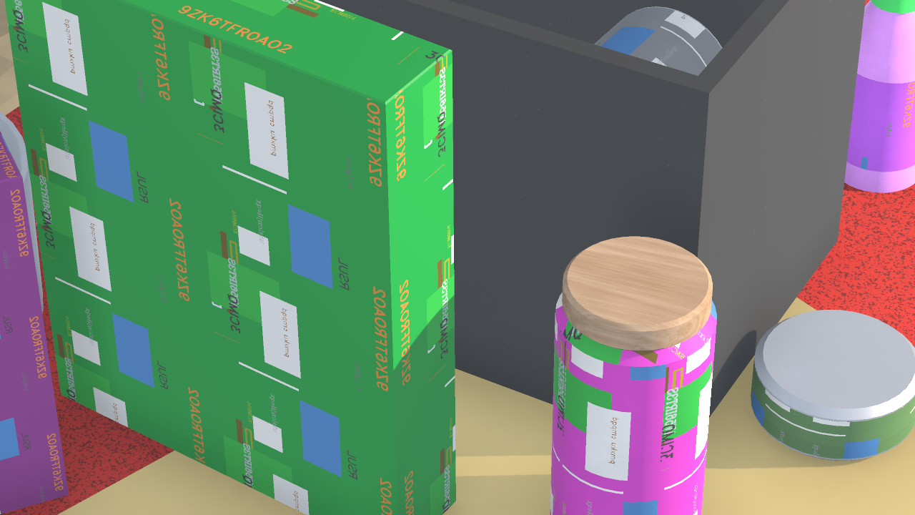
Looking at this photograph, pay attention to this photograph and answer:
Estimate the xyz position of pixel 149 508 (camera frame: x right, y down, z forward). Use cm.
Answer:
(-15.2, 12.4, 119.5)

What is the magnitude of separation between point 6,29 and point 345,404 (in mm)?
1914

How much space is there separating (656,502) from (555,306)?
0.432 feet

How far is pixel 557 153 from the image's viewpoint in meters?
1.154

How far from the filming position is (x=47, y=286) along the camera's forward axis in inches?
47.79

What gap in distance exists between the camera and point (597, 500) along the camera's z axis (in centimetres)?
112.8

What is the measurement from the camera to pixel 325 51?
103.0 centimetres

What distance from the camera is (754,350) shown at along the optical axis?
1.280m

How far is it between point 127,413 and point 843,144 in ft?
1.344

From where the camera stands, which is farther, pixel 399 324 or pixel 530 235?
pixel 530 235

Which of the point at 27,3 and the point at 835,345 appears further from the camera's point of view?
the point at 835,345

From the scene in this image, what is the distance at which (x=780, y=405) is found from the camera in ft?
3.970

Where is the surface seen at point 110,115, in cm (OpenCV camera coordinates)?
(-15.9, -6.5, 111.0)

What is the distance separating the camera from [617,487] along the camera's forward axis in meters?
1.119

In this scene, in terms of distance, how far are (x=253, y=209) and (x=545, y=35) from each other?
160 millimetres

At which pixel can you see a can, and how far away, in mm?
(835,385), 1211 mm

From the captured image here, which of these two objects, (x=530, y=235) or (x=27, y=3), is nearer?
(x=27, y=3)

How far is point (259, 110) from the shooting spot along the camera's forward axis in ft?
3.438
